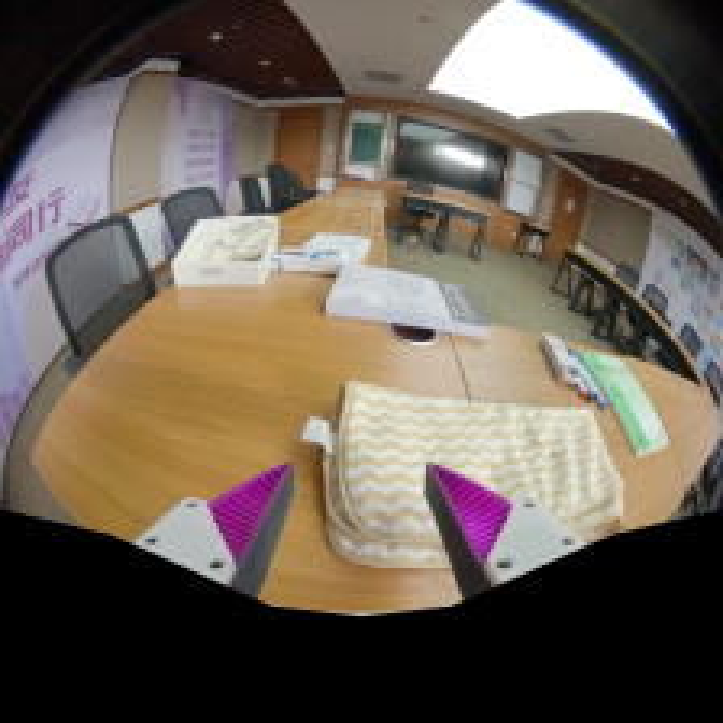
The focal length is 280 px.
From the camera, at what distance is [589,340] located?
7.840ft

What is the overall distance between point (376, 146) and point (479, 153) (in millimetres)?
2052

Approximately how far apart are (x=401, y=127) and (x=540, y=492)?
5914mm

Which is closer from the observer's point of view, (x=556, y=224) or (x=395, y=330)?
(x=395, y=330)

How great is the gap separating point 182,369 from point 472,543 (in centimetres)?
37.7

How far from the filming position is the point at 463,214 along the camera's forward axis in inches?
132.57

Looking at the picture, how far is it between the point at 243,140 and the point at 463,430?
5.510 meters

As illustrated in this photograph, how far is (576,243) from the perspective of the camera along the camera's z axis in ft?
15.810

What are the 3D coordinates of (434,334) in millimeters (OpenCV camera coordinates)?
(118, -43, 450)

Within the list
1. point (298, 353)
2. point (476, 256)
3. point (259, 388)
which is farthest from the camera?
point (476, 256)

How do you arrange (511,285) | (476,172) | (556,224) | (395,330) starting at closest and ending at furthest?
1. (395,330)
2. (511,285)
3. (476,172)
4. (556,224)

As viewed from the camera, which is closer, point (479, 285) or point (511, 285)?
point (479, 285)

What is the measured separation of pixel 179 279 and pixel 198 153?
3.704 metres

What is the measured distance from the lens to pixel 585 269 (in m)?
2.612

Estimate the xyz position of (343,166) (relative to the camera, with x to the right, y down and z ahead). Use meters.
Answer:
(-0.351, -3.772, 4.539)

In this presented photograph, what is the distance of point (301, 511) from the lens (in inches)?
8.41

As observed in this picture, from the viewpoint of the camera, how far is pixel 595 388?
14.69 inches

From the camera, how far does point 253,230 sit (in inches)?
21.75

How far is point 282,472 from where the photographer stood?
0.129 m

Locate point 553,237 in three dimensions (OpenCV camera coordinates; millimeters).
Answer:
(4385, -2818, 4871)

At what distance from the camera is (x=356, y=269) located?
0.575 metres

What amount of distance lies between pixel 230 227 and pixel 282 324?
0.336 m

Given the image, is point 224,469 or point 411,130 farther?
point 411,130
